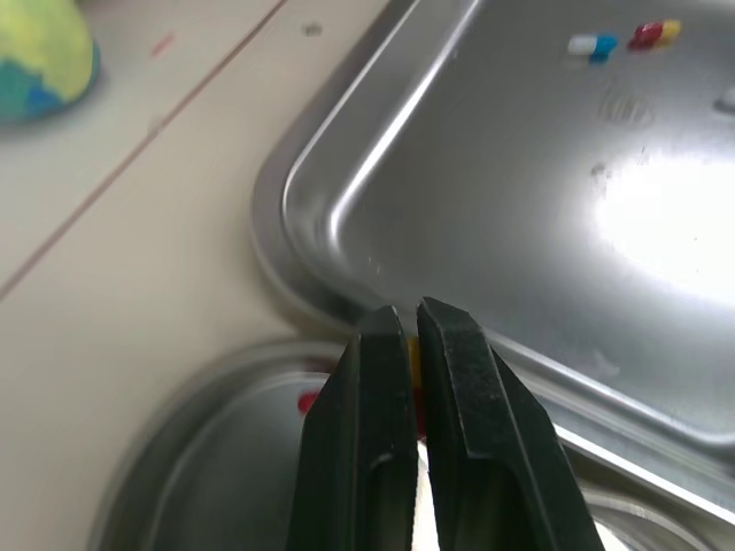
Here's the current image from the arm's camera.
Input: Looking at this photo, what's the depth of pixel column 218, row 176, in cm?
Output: 18 cm or so.
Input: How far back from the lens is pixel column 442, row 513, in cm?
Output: 7 cm.
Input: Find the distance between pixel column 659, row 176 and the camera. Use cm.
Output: Its depth is about 18 cm.
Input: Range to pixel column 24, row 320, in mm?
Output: Somewhere near 156 mm.
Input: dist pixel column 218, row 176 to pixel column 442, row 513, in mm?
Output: approx 154 mm
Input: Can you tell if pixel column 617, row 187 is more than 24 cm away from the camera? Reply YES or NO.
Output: NO
